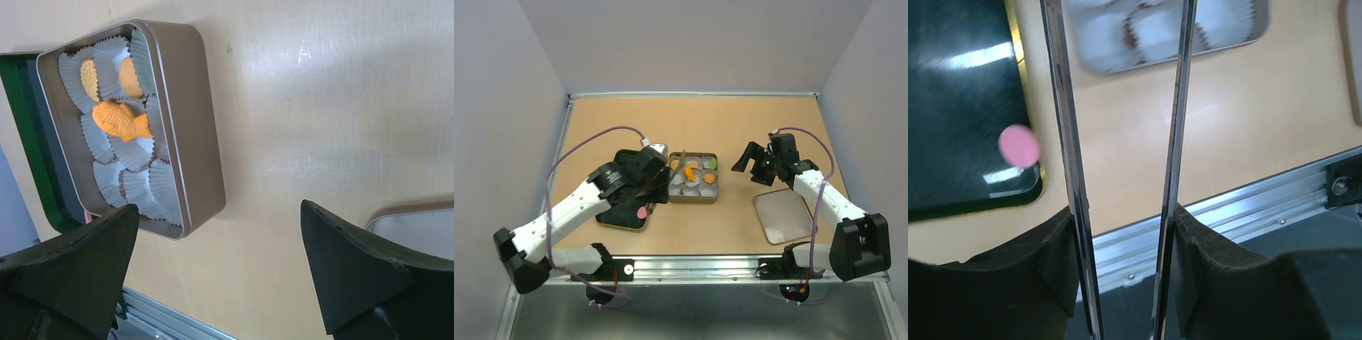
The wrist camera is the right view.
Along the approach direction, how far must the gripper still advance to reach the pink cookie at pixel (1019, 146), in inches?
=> Approximately 4.5in.
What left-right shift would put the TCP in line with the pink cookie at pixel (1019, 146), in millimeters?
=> My estimate is 112mm left.
